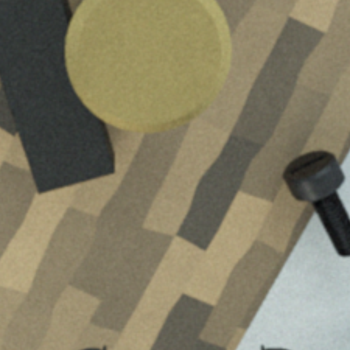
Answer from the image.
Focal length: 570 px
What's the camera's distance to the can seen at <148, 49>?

Approx. 17.3cm

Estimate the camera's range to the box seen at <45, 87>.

Approx. 27.6cm

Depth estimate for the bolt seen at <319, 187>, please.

Approx. 31.2cm

